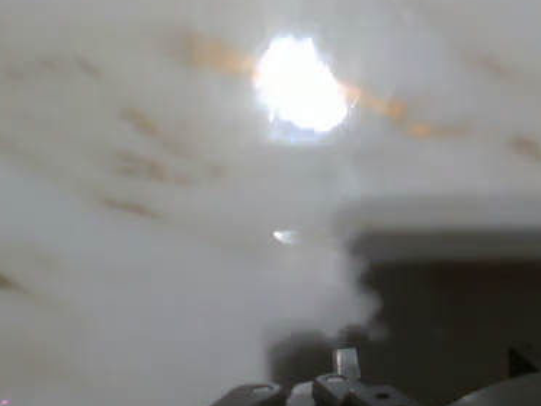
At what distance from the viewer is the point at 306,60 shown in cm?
29.0

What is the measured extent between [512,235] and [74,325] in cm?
20.3

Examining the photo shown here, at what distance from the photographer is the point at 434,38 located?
284 mm

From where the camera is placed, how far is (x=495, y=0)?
0.280 m

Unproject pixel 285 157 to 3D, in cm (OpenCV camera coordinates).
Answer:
(0.7, -2.0, 29.5)

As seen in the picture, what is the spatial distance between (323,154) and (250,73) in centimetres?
4.8

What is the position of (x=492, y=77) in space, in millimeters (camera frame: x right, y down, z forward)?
(97, -55, 282)

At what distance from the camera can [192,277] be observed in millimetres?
303

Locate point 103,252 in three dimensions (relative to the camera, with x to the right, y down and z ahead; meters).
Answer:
(-0.075, 0.023, 0.306)

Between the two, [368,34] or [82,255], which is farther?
[82,255]

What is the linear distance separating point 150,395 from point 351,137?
0.150m

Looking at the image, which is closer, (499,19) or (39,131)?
(499,19)

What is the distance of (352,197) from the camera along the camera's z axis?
293mm

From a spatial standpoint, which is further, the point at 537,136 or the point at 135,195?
the point at 135,195

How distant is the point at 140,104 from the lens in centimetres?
29.9

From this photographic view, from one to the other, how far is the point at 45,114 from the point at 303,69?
4.59 inches

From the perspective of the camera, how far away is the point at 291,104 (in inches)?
11.51

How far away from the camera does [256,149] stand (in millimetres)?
296

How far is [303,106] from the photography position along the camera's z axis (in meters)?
0.292

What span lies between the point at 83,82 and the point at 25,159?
0.044 metres
